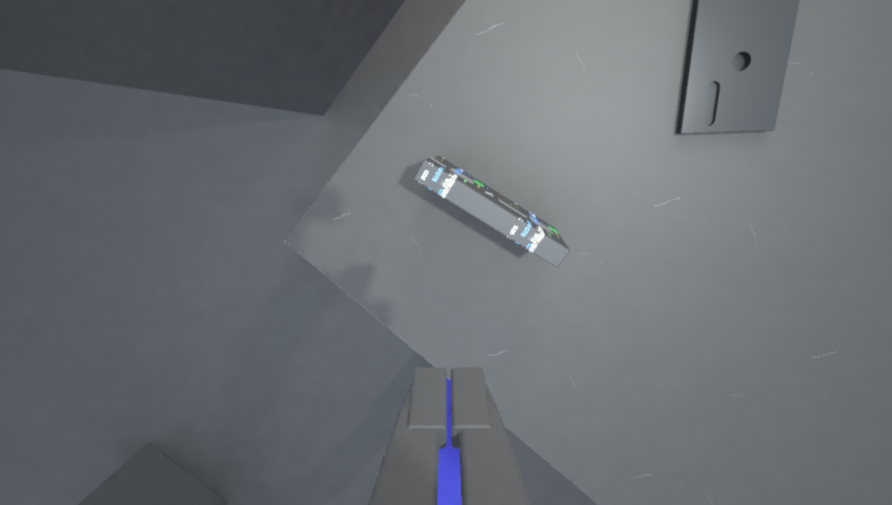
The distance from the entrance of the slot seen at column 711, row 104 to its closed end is 0.005 metres.
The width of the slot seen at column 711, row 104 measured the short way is 0.011 metres.
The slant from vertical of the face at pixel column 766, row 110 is 90 degrees.
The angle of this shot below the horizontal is 72 degrees.
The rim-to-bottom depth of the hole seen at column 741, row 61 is 0.008 metres.
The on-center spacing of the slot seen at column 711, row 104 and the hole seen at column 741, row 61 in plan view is 0.040 metres.
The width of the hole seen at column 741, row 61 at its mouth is 0.016 metres.
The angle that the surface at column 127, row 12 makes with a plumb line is 0 degrees.
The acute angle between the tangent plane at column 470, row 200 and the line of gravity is 90 degrees.
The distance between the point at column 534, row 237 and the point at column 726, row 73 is 0.232 metres.
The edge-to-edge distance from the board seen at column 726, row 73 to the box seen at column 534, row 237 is 0.145 metres.
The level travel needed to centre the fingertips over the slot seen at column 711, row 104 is 0.235 metres.
